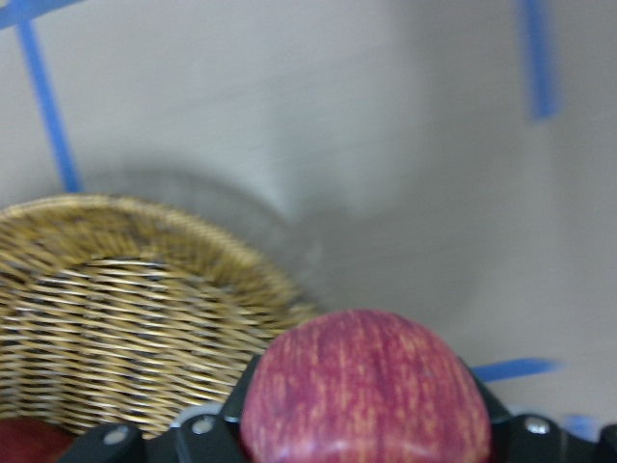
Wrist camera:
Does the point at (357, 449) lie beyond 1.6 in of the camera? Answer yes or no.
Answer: Yes
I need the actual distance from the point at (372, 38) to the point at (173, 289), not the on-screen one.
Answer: 6.4 in
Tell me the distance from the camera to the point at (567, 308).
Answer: 9.0 in
